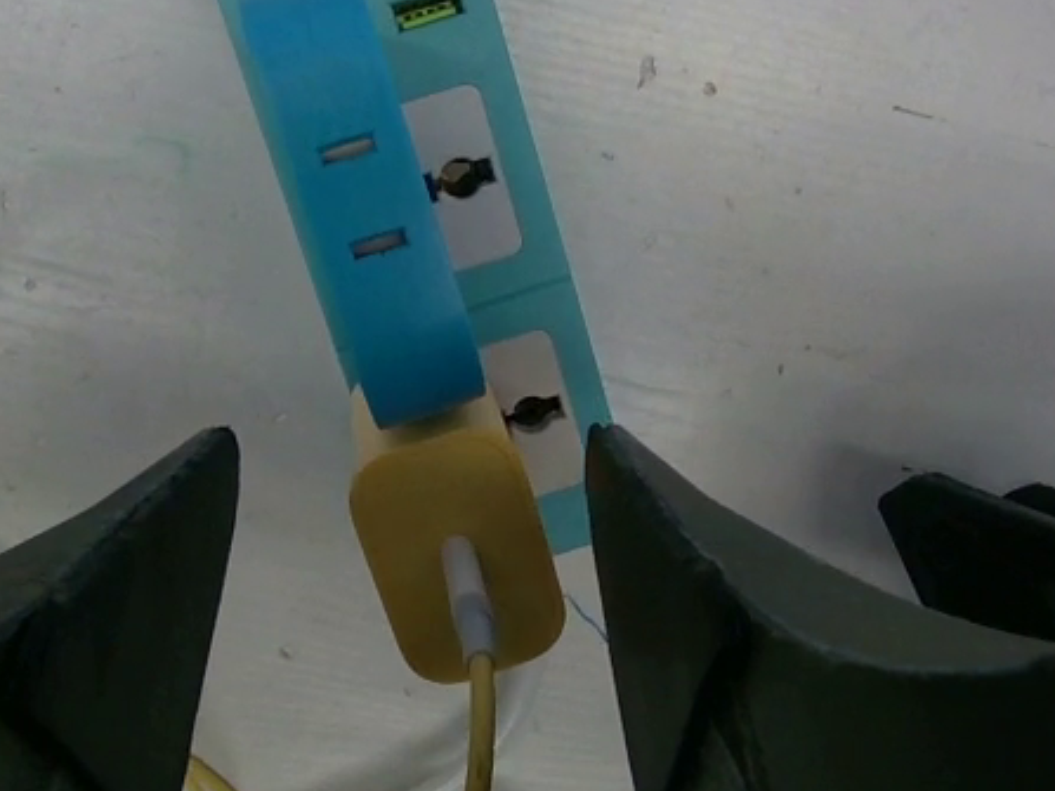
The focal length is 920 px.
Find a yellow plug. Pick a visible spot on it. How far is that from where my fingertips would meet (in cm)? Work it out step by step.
Where the fingertips would meet: pixel (412, 443), depth ≈ 14.8 cm
Yellow plug: pixel (440, 478), depth ≈ 13.1 cm
Ahead = object depth - fingertip depth = 13.1 - 14.8 = -1.7 cm
Right of the fingertips ≈ 0.5 cm
Down from the fingertips ≈ 0.2 cm
Straight-line distance = √(ahead² + right² + down²) = √((-1.7)² + 0.5² + 0.2²) = 1.8 cm
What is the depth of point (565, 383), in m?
0.18
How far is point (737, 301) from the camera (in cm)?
21.2
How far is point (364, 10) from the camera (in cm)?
11.5
